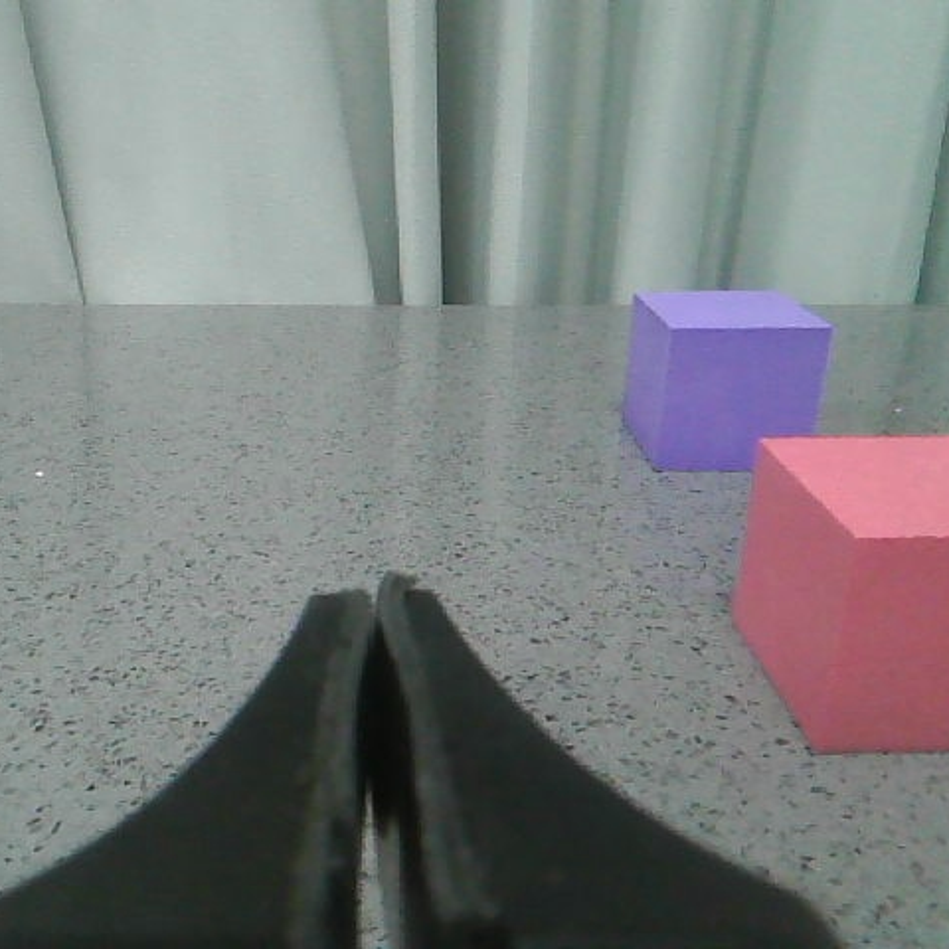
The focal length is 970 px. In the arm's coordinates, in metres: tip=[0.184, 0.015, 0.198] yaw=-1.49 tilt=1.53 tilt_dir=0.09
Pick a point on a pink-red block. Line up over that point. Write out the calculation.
Pink-red block: at (866, 602)
Where the gripper would land: below the image
Offset right in the image: about 0.115 m
Offset up in the image: about 0.096 m
Image right, in the arm's axes = (cos(yaw), sin(yaw)) = (cos(-1.49), sin(-1.49)) = (0.081, -0.997)
Image up, in the arm's axes = (-sin(yaw), cos(yaw)) = (0.997, 0.081)
Move = offset right * image right + offset up * image up = 0.115 * (0.081, -0.997) + 0.096 * (0.997, 0.081) = (0.105, -0.107) m
New position = tip + move = (0.184, 0.015) + (0.105, -0.107) = (0.289, -0.092) m
Length of the move = sqrt(0.105^2 + (-0.107)^2) = 0.150 m
Lined up to begin with (within 0.02 m)? 0.150 >= 0.02, so no
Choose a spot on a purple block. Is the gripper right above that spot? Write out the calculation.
Purple block: at (726, 364)
Where the gripper would land: below the image
Offset right in the image: about 0.139 m
Offset up in the image: about 0.261 m
Image right, in the arm's axes = (cos(yaw), sin(yaw)) = (cos(-1.49), sin(-1.49)) = (0.081, -0.997)
Image up, in the arm's axes = (-sin(yaw), cos(yaw)) = (0.997, 0.081)
Move = offset right * image right + offset up * image up = 0.139 * (0.081, -0.997) + 0.261 * (0.997, 0.081) = (0.271, -0.117) m
New position = tip + move = (0.184, 0.015) + (0.271, -0.117) = (0.455, -0.102) m
Length of the move = sqrt(0.271^2 + (-0.117)^2) = 0.295 m
Lined up (within 0.02 m)? 0.295 >= 0.02, so no
